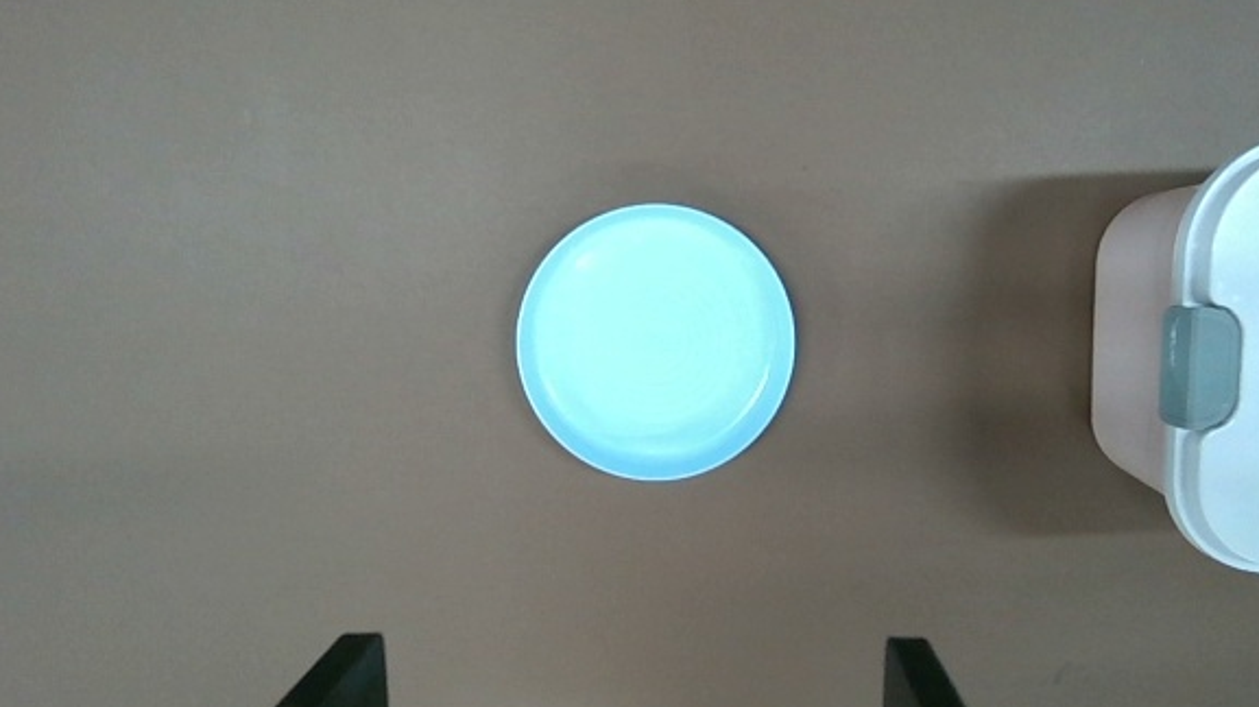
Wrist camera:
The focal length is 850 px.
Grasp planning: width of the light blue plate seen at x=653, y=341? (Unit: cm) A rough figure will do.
19 centimeters
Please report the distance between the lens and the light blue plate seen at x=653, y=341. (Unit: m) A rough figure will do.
0.57 meters
